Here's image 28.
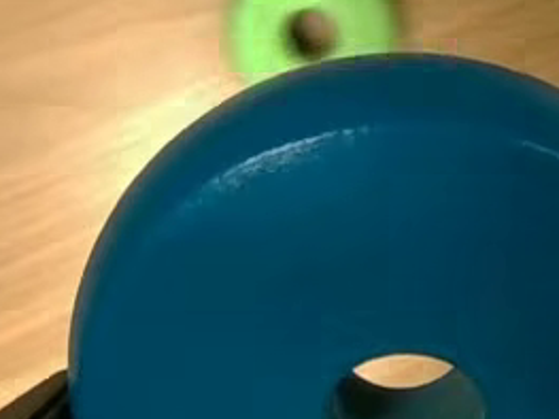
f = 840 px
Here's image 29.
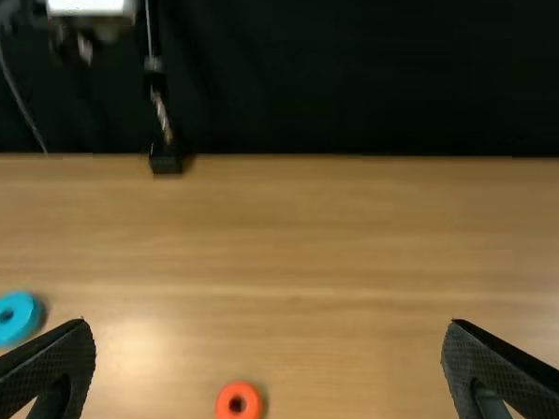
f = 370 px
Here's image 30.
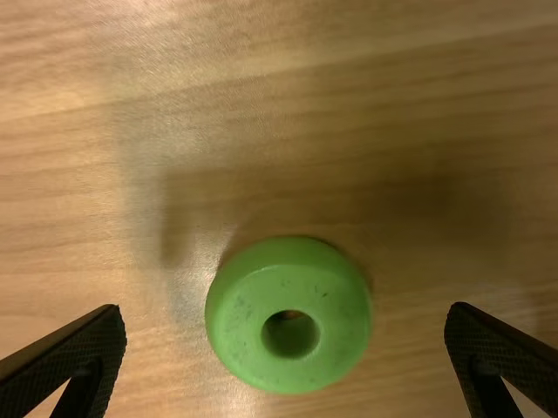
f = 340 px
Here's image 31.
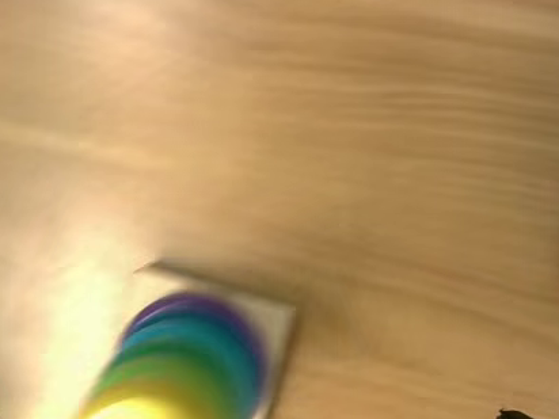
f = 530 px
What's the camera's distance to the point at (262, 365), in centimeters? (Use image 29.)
Approx. 37.4 cm.
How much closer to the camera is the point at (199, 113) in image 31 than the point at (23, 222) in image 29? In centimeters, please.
21.4 cm.
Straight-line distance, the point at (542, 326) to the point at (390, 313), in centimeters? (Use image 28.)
Approx. 1.4 cm.
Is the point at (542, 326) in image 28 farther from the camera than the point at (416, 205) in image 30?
No.
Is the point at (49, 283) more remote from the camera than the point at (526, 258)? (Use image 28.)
Yes.
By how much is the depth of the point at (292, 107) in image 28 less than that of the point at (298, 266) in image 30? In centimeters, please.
2.5 cm.
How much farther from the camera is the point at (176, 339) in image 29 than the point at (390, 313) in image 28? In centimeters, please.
31.9 cm.
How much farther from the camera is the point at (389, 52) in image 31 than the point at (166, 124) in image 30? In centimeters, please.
18.9 cm.
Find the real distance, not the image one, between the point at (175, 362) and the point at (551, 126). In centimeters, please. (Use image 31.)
Approx. 23.2 cm.
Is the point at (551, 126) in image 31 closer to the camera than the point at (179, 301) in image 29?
Yes.
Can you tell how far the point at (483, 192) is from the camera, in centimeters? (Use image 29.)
Approx. 52.5 cm.
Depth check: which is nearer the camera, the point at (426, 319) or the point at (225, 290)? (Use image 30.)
The point at (225, 290).
